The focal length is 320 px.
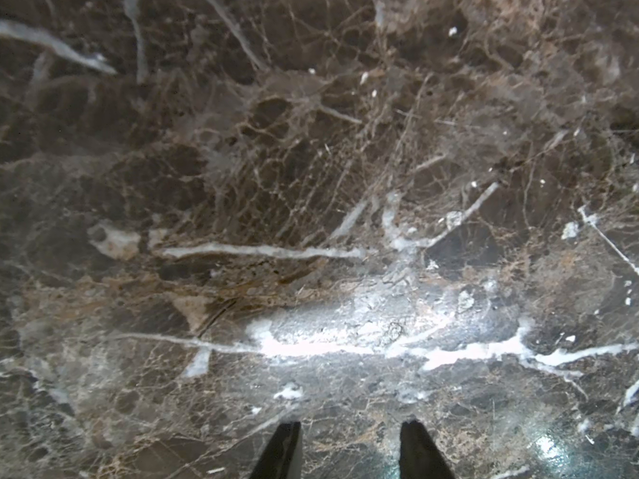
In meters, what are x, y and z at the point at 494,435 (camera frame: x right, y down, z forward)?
(0.099, 0.104, 0.167)

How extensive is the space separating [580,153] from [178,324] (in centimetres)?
19.4

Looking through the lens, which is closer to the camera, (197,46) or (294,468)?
(294,468)

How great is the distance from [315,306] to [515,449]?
5.82 inches

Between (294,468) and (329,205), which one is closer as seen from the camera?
(294,468)

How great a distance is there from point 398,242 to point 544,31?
0.103 metres

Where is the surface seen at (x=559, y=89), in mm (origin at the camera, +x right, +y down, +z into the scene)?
(107, -62, 136)

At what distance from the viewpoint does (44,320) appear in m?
0.130

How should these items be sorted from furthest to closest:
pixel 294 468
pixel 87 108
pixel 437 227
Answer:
1. pixel 437 227
2. pixel 87 108
3. pixel 294 468

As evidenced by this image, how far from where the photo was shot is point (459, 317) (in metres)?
0.150

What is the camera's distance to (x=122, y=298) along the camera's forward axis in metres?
0.132

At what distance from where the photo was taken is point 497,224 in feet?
0.472

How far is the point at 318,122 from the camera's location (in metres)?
0.128

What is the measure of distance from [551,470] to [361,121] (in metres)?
0.223

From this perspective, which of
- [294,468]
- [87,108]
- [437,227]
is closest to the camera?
[294,468]

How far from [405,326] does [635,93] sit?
149 millimetres

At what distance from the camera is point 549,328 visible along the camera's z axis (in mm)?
158

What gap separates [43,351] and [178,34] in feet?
0.400

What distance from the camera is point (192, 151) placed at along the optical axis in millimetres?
125

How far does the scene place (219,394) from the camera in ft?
0.470

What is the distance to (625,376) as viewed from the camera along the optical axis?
171mm

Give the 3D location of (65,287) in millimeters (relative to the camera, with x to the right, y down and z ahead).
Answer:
(-94, 17, 129)

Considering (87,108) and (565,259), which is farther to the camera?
(565,259)
